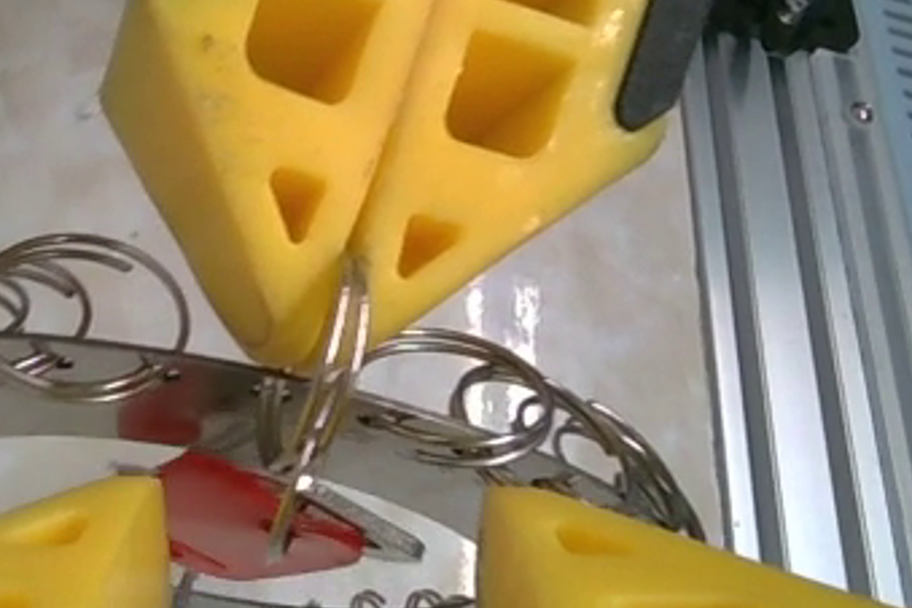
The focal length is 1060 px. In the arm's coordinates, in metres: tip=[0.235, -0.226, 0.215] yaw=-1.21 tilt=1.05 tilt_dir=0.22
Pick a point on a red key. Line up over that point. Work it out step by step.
Red key: at (221, 504)
Spot straight below the gripper: (253, 605)
Error right in the image ≈ -0.006 m
Error up in the image ≈ 0.009 m
Image right, in the arm's axes = (cos(yaw), sin(yaw)) = (cos(-1.21), sin(-1.21)) = (0.353, -0.936)
Image up, in the arm's axes = (-sin(yaw), cos(yaw)) = (0.936, 0.353)
Move = error right × image right + error up × image up = -0.006 × (0.353, -0.936) + 0.009 × (0.936, 0.353) = (0.006, 0.009) m
Target = tip + move = (0.235, -0.226) + (0.006, 0.009) = (0.241, -0.217) m
Length of the move = √(0.006² + 0.009²) = 0.011 m
Lined up before the move (within 0.02 m)? 0.011 < 0.02, so yes
